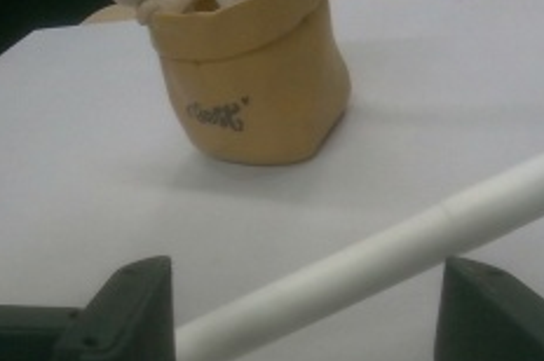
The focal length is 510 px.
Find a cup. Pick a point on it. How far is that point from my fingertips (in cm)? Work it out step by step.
Where the fingertips would meet: pixel (302, 287), depth ≈ 11.2 cm
Cup: pixel (266, 83), depth ≈ 20.6 cm
Forward = object depth - fingertip depth = 20.6 - 11.2 = 9.4 cm
Right of the fingertips ≈ -0.7 cm
Down from the fingertips ≈ -7.7 cm
Distance = sqrt(forward^2 + right^2 + down^2) = sqrt(9.4^2 + (-0.7)^2 + (-7.7)^2) = 12.2 cm
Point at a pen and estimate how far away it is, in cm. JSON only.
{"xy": [376, 259], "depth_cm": 10.9}
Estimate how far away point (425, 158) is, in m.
0.21
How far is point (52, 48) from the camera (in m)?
0.49
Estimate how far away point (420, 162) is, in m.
0.21
